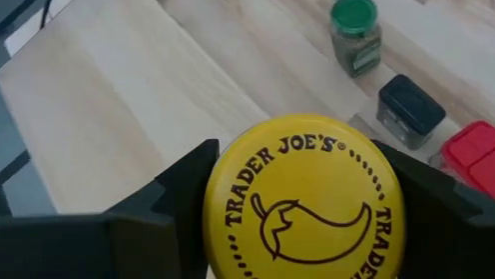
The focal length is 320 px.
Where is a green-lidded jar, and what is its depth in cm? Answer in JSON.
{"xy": [356, 32], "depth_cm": 31.1}
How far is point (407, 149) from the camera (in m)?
0.363
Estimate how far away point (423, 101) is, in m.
0.295
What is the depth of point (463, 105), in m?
0.361
